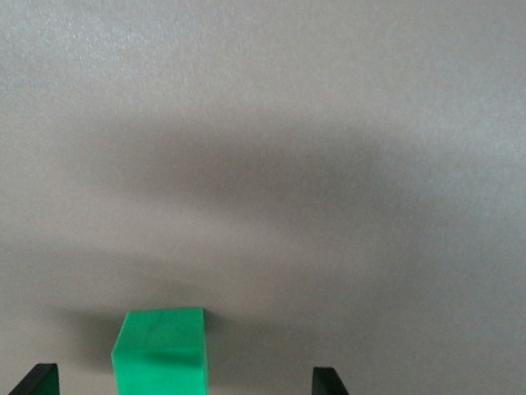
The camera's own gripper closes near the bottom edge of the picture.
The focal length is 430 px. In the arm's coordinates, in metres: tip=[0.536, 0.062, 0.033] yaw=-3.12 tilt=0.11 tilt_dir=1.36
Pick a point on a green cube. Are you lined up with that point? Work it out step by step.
Green cube: at (163, 366)
Where the gripper would land: (186, 393)
Offset right in the image ≈ -0.008 m
Offset up in the image ≈ 0.014 m
Image right, in the arm's axes = (cos(yaw), sin(yaw)) = (cos(-3.12), sin(-3.12)) = (-1.000, -0.022)
Image up, in the arm's axes = (-sin(yaw), cos(yaw)) = (0.022, -1.000)
Move = offset right × image right + offset up × image up = -0.008 × (-1.000, -0.022) + 0.014 × (0.022, -1.000) = (0.008, -0.014) m
Target = tip + move = (0.536, 0.062) + (0.008, -0.014) = (0.544, 0.048) m
Distance to move = √(0.008² + (-0.014)²) = 0.016 m
Lined up (within 0.02 m)? 0.016 < 0.02, so yes
